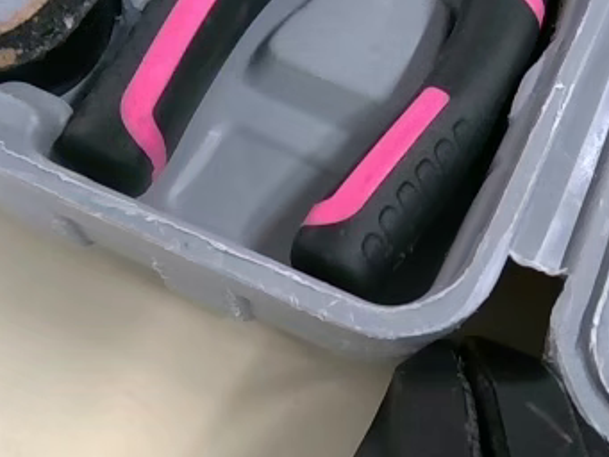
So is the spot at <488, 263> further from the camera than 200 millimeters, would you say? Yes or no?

No.

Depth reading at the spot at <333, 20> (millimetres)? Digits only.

114

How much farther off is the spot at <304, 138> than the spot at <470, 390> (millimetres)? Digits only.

38

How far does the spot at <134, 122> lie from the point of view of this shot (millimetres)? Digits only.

96

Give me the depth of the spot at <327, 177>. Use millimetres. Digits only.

108

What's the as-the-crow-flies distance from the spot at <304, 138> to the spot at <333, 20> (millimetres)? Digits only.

20

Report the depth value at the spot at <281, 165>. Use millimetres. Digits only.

109

